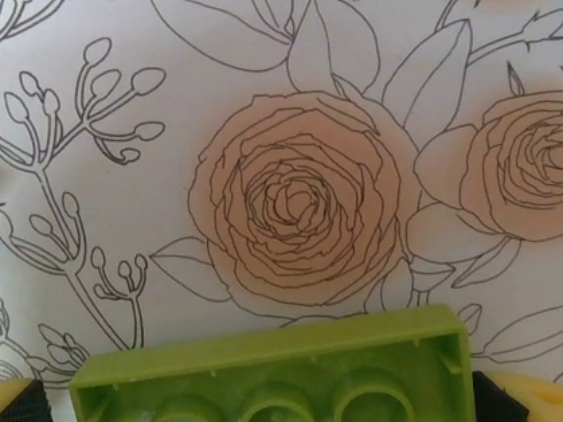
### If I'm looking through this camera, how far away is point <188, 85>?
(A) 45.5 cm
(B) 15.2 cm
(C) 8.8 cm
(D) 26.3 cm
C

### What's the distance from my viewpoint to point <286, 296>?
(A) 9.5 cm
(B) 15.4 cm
A

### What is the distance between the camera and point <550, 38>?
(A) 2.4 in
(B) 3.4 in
B

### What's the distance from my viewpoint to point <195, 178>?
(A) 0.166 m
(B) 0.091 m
B

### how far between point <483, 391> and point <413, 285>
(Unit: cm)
2.1 cm

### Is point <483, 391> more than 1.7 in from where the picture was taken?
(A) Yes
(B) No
A

